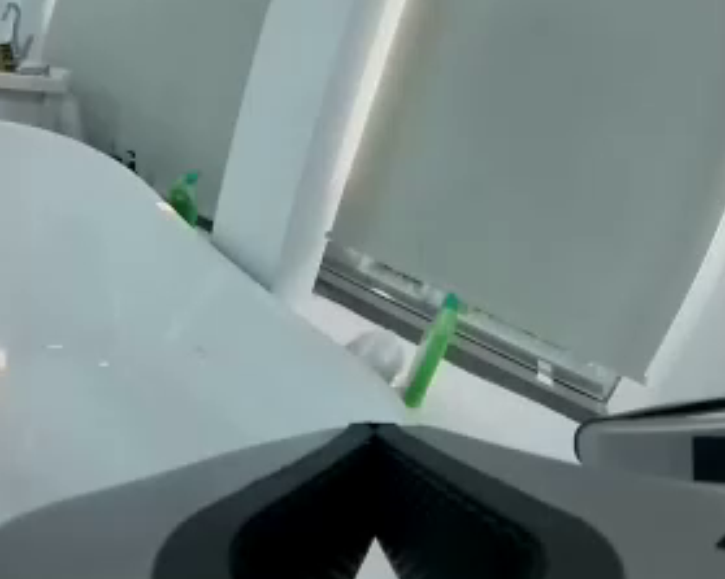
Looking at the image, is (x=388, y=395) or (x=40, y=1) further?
(x=40, y=1)

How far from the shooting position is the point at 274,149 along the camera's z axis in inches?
28.62

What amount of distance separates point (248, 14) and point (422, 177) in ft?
2.17

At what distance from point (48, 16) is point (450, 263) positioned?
1.89m

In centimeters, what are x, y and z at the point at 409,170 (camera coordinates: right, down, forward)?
(9.7, -24.7, 78.1)

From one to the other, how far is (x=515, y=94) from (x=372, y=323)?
62.4 cm

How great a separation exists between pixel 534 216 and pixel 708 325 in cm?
49.5

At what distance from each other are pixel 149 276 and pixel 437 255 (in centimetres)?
64.3

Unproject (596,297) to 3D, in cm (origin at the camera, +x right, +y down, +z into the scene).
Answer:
(45.5, 2.4, 70.2)

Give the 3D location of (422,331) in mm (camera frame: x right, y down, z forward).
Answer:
(148, 105, 974)

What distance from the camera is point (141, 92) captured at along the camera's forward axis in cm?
105.0

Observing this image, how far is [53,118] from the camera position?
3.154 ft

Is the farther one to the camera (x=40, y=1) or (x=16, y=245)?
(x=40, y=1)

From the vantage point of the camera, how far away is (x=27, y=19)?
1098mm

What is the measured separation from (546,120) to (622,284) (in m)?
0.35

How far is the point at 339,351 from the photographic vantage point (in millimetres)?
669

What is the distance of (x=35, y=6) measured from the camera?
109.1 centimetres

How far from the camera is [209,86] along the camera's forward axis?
0.96 meters

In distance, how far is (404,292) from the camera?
3.449ft

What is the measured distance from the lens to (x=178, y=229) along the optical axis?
0.79 meters
